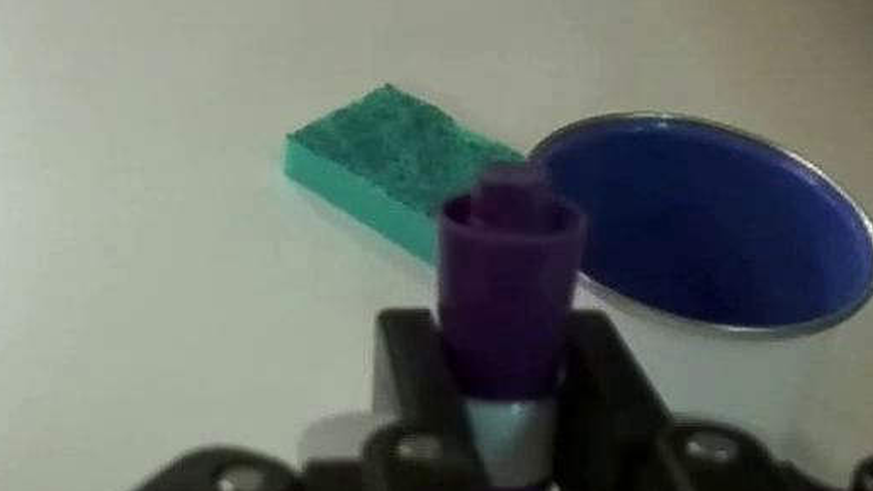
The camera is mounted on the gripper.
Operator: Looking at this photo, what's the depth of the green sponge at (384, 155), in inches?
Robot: The green sponge at (384, 155) sits about 19.5 in away.
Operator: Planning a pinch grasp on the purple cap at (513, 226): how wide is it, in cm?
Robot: Roughly 1.7 cm.
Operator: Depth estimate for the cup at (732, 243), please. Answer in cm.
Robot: 40.2 cm or so.
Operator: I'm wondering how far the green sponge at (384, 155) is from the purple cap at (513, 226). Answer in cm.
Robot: Around 34.0 cm.
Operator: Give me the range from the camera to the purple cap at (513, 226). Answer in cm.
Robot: Estimated at 15.8 cm.
